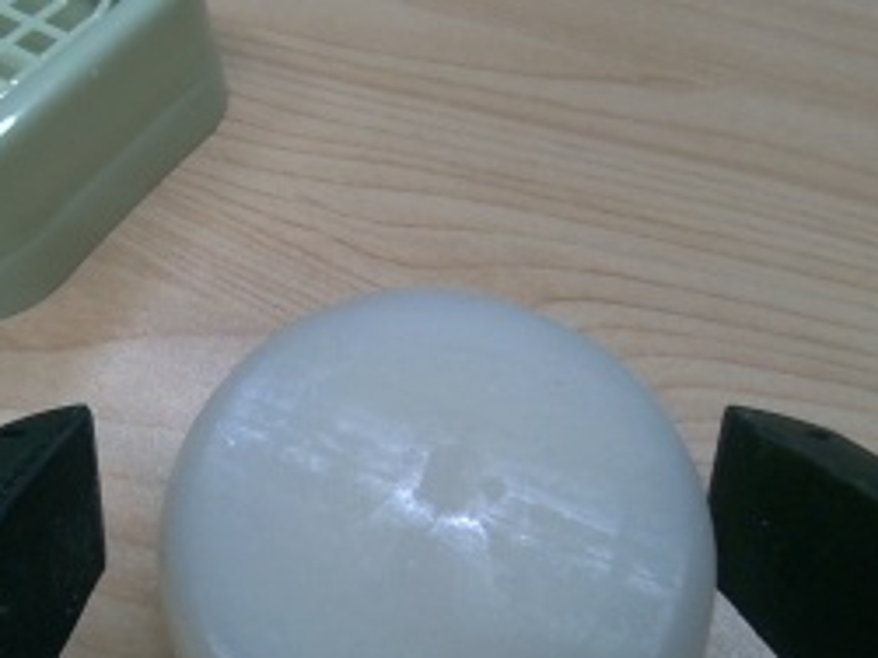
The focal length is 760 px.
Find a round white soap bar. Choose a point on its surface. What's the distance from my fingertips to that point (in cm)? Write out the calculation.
Where the fingertips would meet: pixel (398, 464), depth ~ 11.2 cm
Round white soap bar: pixel (439, 582), depth ~ 8.1 cm
Forward = object depth - fingertip depth = 8.1 - 11.2 = -3.1 cm
Right of the fingertips ~ 0.2 cm
Down from the fingertips ~ 1.1 cm
Straight-line distance = sqrt(forward**2 + right**2 + down**2) = sqrt((-3.1)**2 + 0.2**2 + 1.1**2) = 3.3 cm
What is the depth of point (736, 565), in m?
0.086
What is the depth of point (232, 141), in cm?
16.3
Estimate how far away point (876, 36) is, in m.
0.178
